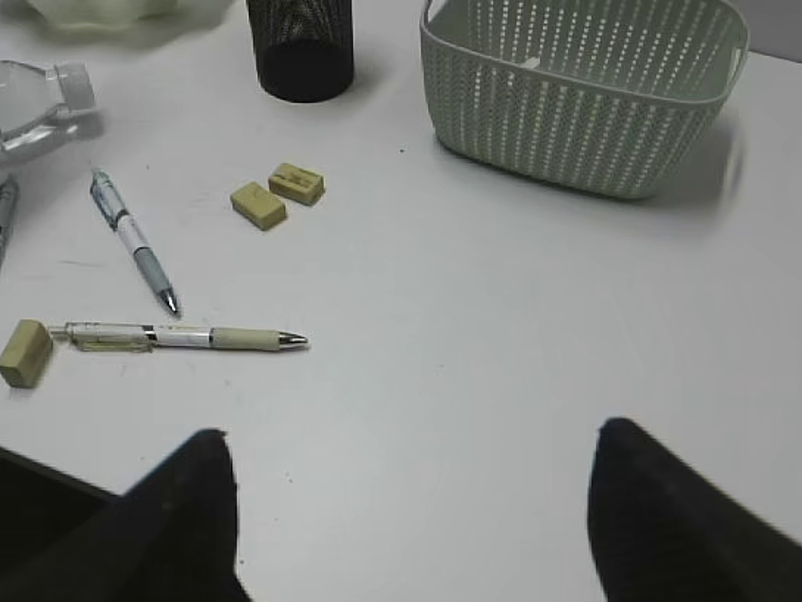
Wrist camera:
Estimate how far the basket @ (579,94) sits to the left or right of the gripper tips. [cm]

10.7 centimetres right

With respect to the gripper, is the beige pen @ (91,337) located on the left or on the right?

Left

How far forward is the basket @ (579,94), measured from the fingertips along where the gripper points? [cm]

36.4 centimetres

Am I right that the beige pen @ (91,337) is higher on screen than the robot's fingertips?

Yes

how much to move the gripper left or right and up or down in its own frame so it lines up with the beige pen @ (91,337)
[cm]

17.9 centimetres left and 10.4 centimetres down

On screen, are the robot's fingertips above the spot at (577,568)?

Yes

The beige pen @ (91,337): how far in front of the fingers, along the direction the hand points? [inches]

10.9 inches

